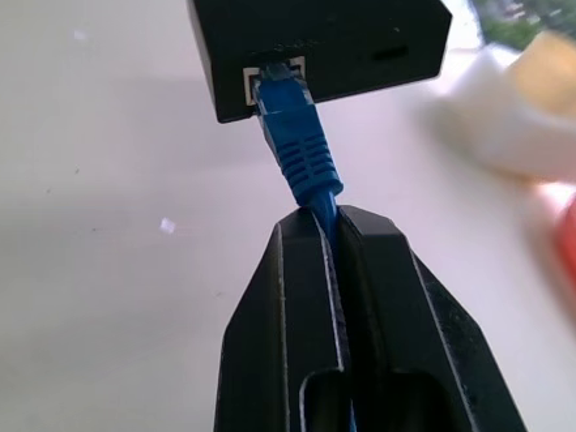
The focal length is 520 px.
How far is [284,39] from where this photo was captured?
0.381ft

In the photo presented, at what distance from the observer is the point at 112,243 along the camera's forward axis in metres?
0.198

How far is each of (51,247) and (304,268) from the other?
0.140 meters

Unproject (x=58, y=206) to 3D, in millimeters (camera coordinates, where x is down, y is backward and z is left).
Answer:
(-3, -192, 88)

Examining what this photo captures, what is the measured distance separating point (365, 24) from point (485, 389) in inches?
3.42

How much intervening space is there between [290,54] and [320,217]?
0.045m

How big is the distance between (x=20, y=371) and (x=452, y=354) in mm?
140

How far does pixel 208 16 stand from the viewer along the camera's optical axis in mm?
120

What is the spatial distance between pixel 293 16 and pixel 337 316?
0.260 ft

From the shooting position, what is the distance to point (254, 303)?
2.78 inches

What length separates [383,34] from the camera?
0.399 feet

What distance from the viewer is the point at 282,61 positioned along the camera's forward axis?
0.118 metres

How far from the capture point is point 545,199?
49.1cm

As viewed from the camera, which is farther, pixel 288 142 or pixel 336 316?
pixel 288 142

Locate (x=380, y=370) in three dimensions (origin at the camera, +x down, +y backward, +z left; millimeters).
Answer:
(18, -62, -11)

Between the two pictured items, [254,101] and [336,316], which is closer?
[336,316]

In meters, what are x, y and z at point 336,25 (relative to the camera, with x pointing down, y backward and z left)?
(-0.044, -0.119, -0.011)

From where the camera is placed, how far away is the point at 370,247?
0.076m

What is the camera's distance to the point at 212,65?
0.114 metres

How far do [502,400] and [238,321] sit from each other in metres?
0.033
